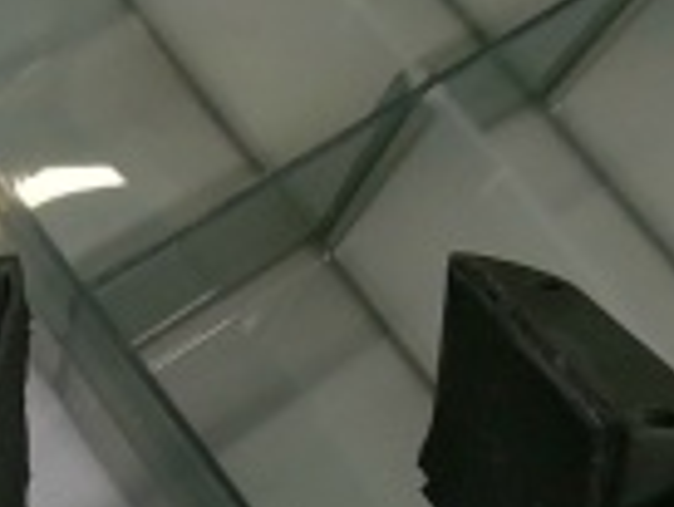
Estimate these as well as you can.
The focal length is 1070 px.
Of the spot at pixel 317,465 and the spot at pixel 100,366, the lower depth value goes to the spot at pixel 100,366.
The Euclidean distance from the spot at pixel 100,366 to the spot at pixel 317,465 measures 51 millimetres.
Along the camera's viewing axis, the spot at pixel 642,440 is 78 millimetres out.
